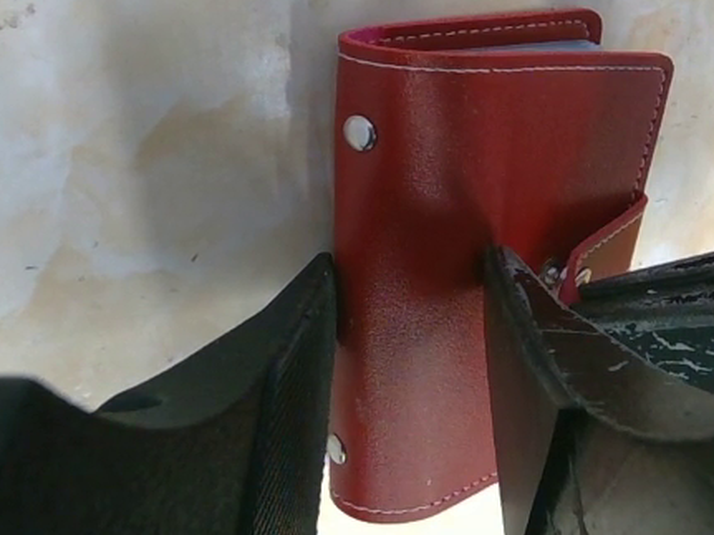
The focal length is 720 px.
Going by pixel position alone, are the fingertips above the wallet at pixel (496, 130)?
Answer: No.
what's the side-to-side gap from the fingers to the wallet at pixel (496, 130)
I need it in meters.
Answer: That's 0.016 m to the right.
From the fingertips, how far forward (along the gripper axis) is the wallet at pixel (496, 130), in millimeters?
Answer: Approximately 14 mm.
